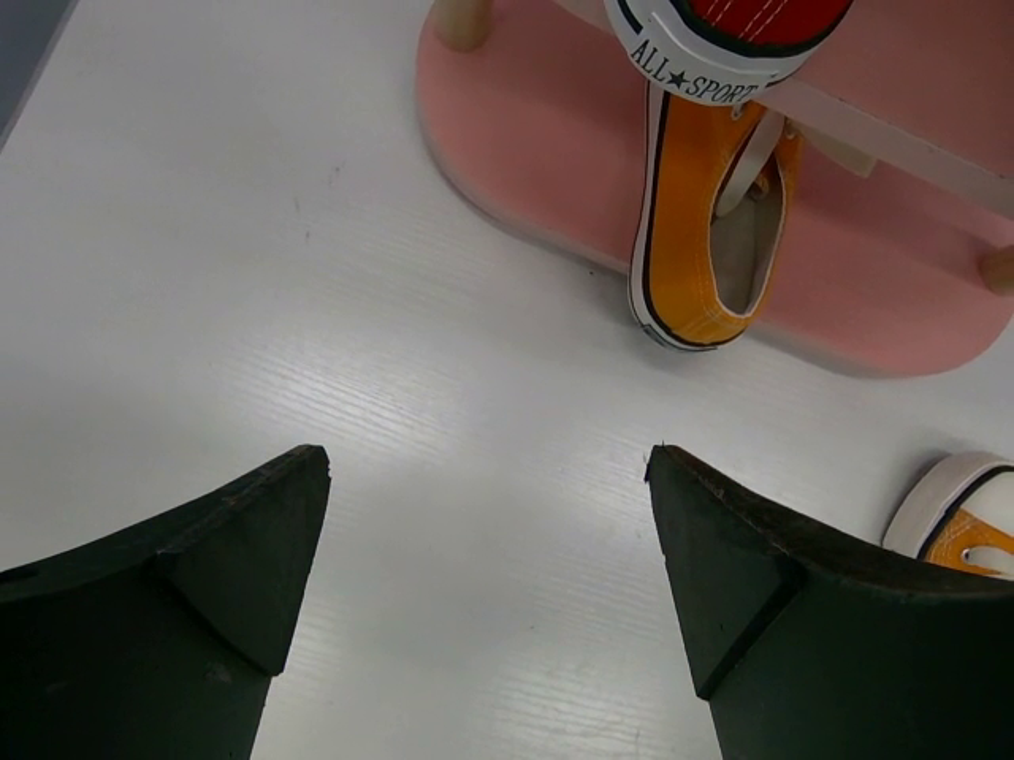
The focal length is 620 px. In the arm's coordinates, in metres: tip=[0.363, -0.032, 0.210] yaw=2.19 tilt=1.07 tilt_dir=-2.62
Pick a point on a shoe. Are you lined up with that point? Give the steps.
Shoe: pixel (723, 165)
Spot straight below the gripper: (441, 478)
Offset right in the image ≈ 0.124 m
Offset up in the image ≈ 0.143 m
Image right, in the arm's axes = (cos(yaw), sin(yaw)) = (cos(2.19), sin(2.19)) = (-0.580, 0.814)
Image up, in the arm's axes = (-sin(yaw), cos(yaw)) = (-0.814, -0.580)
Move = offset right × image right + offset up × image up = 0.124 × (-0.580, 0.814) + 0.143 × (-0.814, -0.580) = (-0.188, 0.018) m
New position = tip + move = (0.363, -0.032) + (-0.188, 0.018) = (0.175, -0.014) m
Length of the move = √((-0.188)² + 0.018²) = 0.189 m
Lined up (within 0.02 m)? 0.189 ≥ 0.02, so no
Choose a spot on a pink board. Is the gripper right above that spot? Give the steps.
Pink board: pixel (533, 117)
Spot straight below the gripper: (441, 478)
Offset right in the image ≈ 0.046 m
Offset up in the image ≈ 0.197 m
Image right, in the arm's axes = (cos(yaw), sin(yaw)) = (cos(2.19), sin(2.19)) = (-0.580, 0.814)
Image up, in the arm's axes = (-sin(yaw), cos(yaw)) = (-0.814, -0.580)
Move = offset right × image right + offset up × image up = 0.046 × (-0.580, 0.814) + 0.197 × (-0.814, -0.580) = (-0.187, -0.077) m
New position = tip + move = (0.363, -0.032) + (-0.187, -0.077) = (0.176, -0.109) m
Length of the move = √((-0.187)² + (-0.077)²) = 0.202 m
Lined up (within 0.02 m)? 0.202 ≥ 0.02, so no
